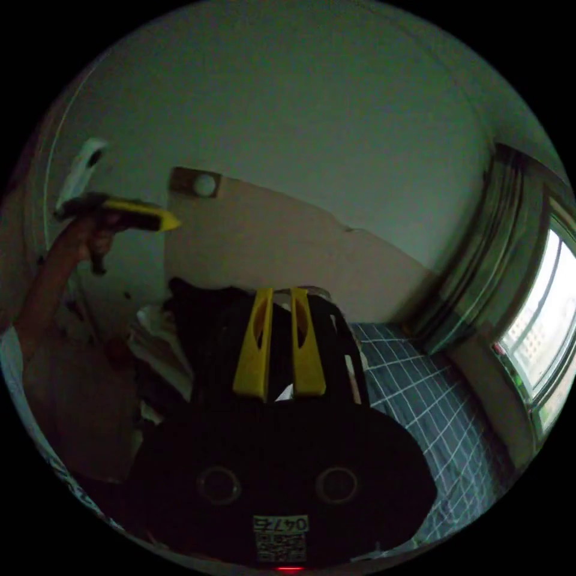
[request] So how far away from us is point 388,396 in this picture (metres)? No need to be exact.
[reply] 0.69 m
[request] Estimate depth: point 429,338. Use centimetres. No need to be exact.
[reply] 135 cm
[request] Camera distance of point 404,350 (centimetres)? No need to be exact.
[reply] 111 cm
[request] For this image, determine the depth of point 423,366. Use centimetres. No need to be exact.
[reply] 102 cm
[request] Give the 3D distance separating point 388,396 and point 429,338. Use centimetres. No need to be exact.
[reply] 114 cm
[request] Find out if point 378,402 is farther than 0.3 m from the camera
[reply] Yes
